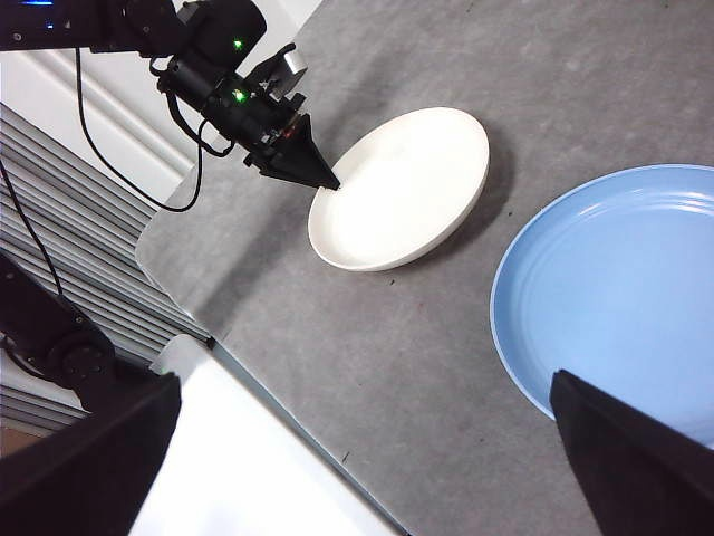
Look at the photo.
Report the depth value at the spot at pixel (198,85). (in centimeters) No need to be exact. roughly 44cm
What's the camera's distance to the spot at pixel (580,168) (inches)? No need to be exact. roughly 16in
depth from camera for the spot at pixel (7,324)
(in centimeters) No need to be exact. roughly 46cm
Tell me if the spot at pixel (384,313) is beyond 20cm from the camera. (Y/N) Y
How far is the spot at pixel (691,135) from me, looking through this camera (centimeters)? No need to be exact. roughly 38cm
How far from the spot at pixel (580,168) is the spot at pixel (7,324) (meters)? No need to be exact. roughly 0.52m
